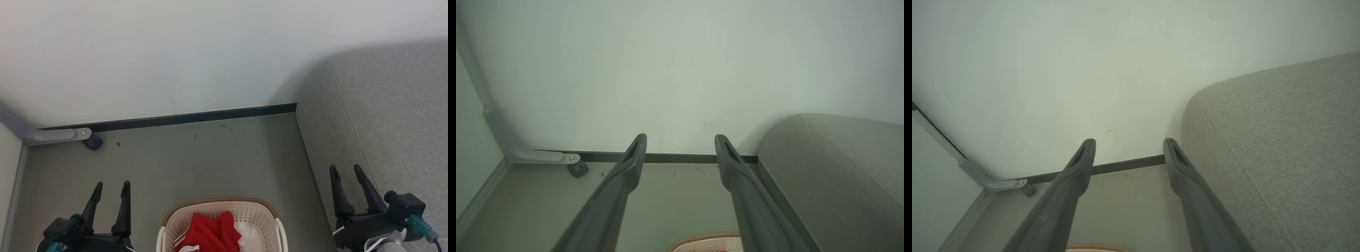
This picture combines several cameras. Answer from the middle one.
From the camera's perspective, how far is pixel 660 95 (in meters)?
0.53

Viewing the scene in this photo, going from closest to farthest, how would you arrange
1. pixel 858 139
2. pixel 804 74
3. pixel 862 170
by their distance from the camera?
pixel 862 170, pixel 858 139, pixel 804 74

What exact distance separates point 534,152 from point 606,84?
1.095ft

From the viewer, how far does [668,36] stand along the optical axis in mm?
434

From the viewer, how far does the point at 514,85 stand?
43.7cm

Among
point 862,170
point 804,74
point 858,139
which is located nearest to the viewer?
point 862,170

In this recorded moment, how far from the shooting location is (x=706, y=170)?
734 millimetres

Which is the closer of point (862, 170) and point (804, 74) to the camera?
point (862, 170)

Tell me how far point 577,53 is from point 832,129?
29.90 inches

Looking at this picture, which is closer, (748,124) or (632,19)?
(632,19)

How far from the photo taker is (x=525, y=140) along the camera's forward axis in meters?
0.55

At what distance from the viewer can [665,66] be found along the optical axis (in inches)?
18.92

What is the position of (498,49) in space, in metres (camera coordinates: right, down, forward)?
(-0.446, -0.210, 0.380)

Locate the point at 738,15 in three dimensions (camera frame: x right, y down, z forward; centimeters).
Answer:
(14.8, -31.1, 42.6)

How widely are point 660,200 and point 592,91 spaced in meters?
0.42

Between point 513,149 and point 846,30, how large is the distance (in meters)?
1.08

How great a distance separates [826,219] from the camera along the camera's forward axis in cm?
43.2

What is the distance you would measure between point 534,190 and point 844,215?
0.88 meters

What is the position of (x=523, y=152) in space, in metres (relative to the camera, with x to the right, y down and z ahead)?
(-0.494, 0.051, 0.508)

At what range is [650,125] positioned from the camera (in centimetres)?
59.9

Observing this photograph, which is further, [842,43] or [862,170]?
[842,43]

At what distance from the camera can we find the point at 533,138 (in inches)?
21.64

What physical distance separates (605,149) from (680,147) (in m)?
0.29
